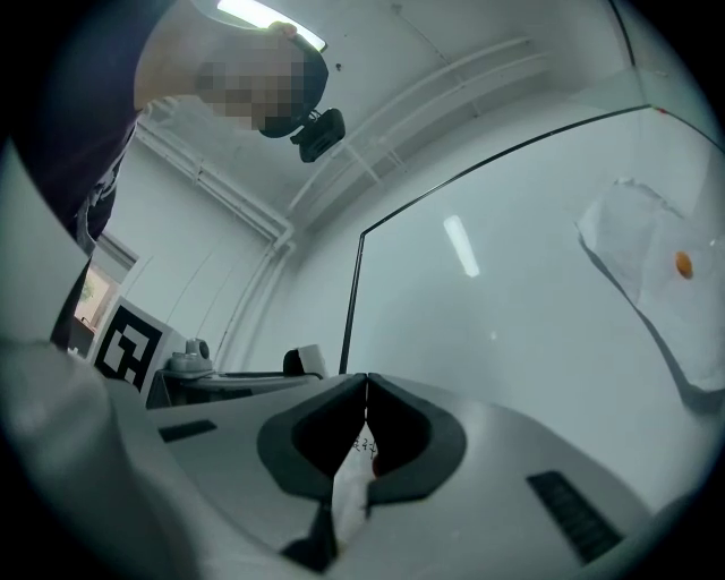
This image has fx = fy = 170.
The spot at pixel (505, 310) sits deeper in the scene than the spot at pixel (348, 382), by 0.09 metres.
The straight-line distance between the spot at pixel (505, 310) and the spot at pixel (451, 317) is 0.07 metres.
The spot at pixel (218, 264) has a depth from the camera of 1.51 metres.
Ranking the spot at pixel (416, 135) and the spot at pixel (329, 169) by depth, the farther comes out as the spot at pixel (329, 169).
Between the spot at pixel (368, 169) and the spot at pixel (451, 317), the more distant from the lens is the spot at pixel (368, 169).
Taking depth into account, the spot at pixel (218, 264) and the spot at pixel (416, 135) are 2.71 metres apart.
